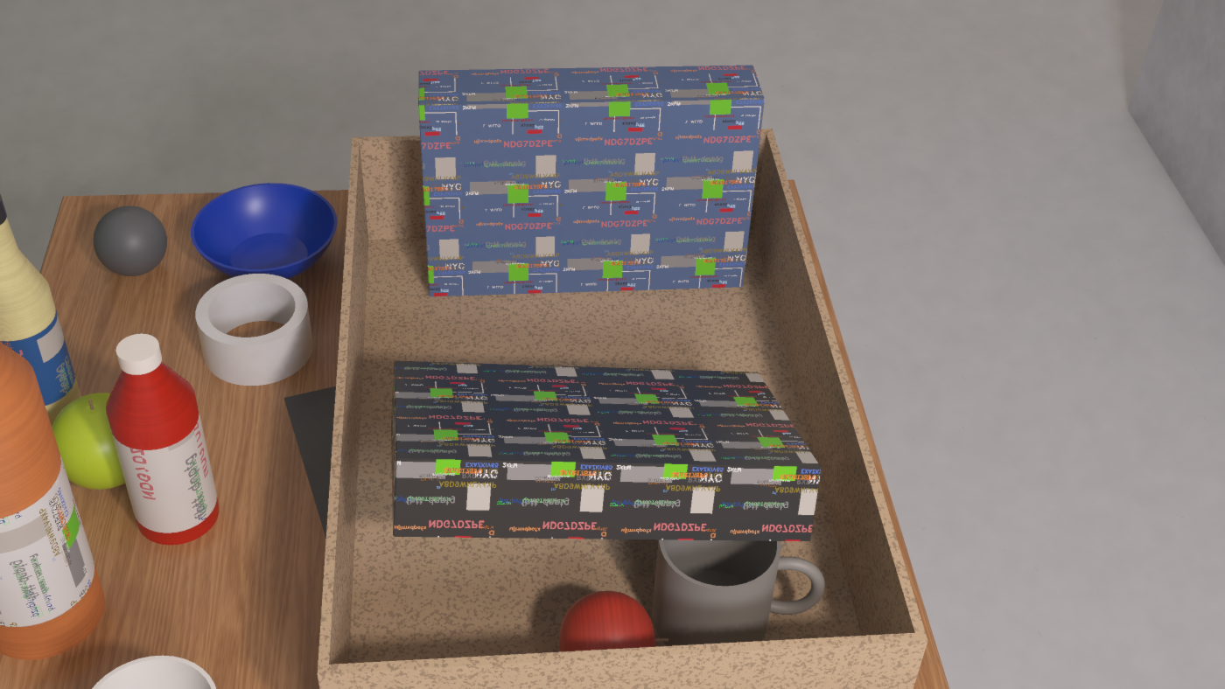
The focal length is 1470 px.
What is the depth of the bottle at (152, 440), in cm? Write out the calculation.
True size ≈ 6.3 cm
Edges: (116, 449), (201, 428)
Apparent size = √((201 - 116)² + (449 - 428)²) = 88 px
Distance from the camera = focal length × true size / apparent size = 1470 × 6.3 / 88 = 105.2 cm
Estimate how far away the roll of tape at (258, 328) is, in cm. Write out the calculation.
True size ≈ 9.5 cm
Edges: (199, 337), (309, 321)
Apparent size = √((309 - 199)² + (337 - 321)²) = 111 px
Distance from the camera = focal length × true size / apparent size = 1470 × 9.5 / 111 = 125.8 cm
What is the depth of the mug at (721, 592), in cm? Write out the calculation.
True size ≈ 12.6 cm
Edges: (654, 592), (823, 594)
Apparent size = √((823 - 654)² + (594 - 592)²) = 169 px
Distance from the camera = focal length × true size / apparent size = 1470 × 12.6 / 169 = 109.6 cm
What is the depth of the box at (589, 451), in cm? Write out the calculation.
True size ≈ 29.4 cm
Edges: (391, 448), (813, 456)
Apparent size = √((813 - 391)² + (456 - 448)²) = 422 px
Distance from the camera = focal length × true size / apparent size = 1470 × 29.4 / 422 = 102.4 cm
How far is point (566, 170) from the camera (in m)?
1.310
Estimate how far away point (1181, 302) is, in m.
2.542
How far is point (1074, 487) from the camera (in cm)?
221.0
